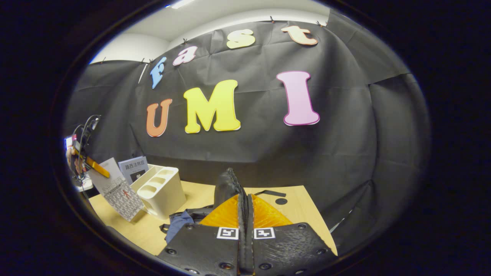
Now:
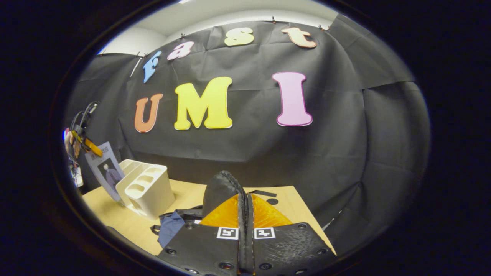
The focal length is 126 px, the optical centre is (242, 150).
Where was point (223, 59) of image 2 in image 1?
[227, 62]
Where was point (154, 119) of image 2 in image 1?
[165, 123]
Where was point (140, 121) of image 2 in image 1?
[152, 126]
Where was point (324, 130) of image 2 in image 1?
[332, 128]
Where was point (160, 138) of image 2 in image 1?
[172, 142]
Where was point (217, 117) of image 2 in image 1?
[226, 120]
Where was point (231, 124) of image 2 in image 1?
[239, 125]
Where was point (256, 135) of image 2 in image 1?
[265, 136]
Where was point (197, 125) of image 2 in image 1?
[207, 128]
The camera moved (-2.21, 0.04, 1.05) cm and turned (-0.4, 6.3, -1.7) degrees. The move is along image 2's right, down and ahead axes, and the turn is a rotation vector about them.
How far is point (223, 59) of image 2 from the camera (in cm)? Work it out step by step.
In image 1: (227, 62)
Lens distortion: too large to triangulate
Estimated depth ≈ 52.8 cm
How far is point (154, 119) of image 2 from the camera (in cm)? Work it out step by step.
In image 1: (165, 123)
Lens distortion: too large to triangulate
Estimated depth ≈ 65.6 cm
